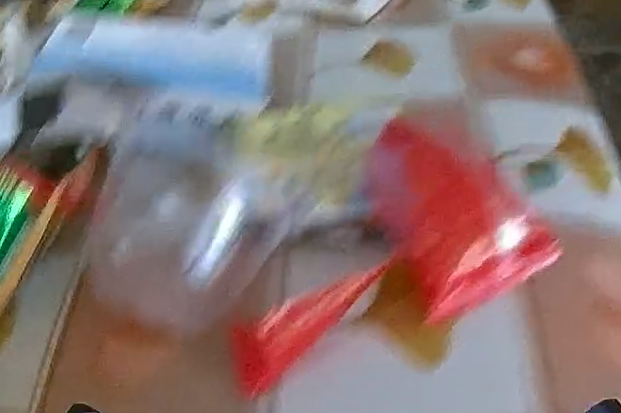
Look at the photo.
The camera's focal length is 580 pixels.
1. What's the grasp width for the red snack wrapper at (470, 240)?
51 millimetres
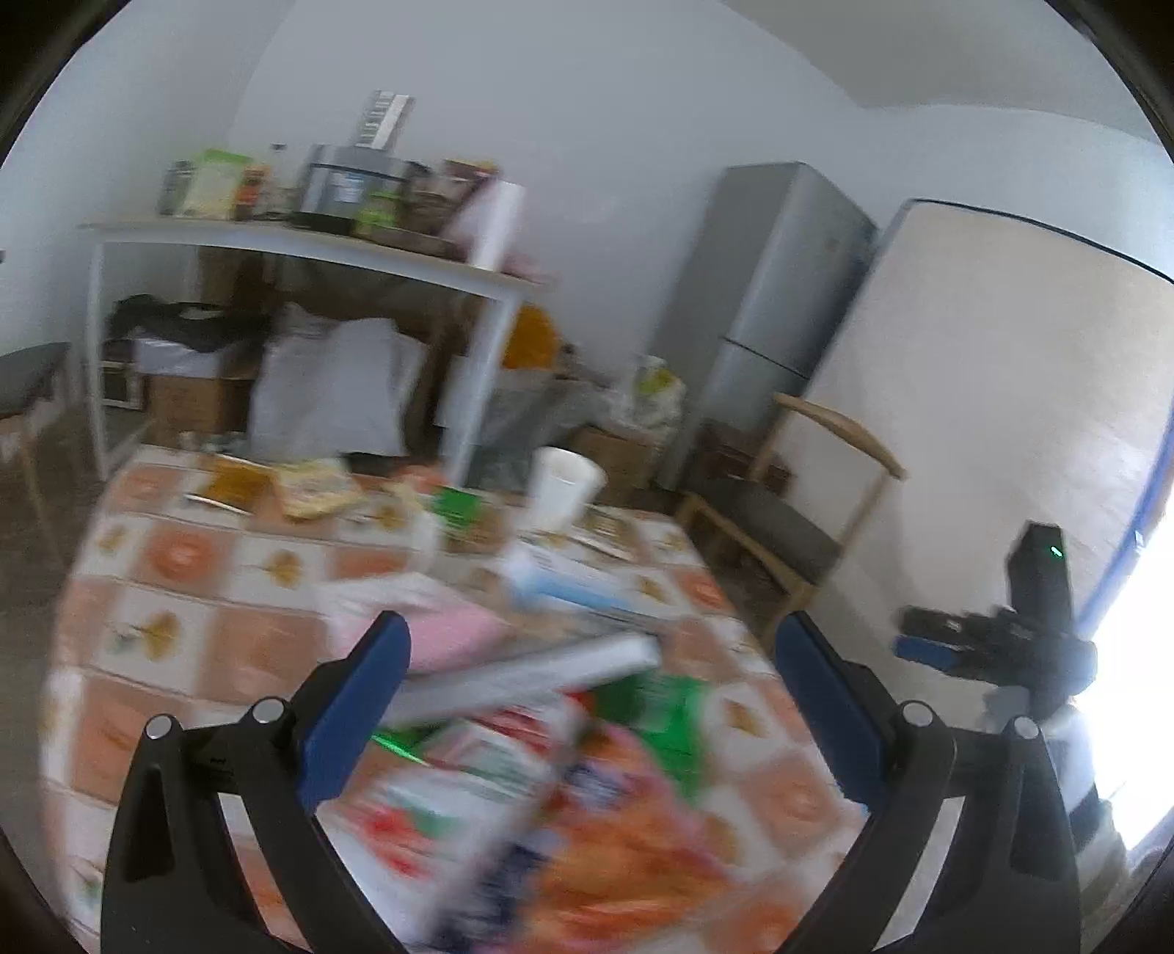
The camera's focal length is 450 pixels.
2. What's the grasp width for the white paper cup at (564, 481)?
77 millimetres
